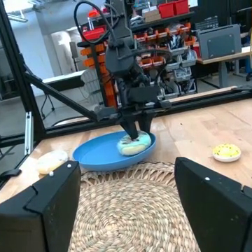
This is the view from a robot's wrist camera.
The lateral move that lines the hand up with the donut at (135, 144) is five centimetres right.
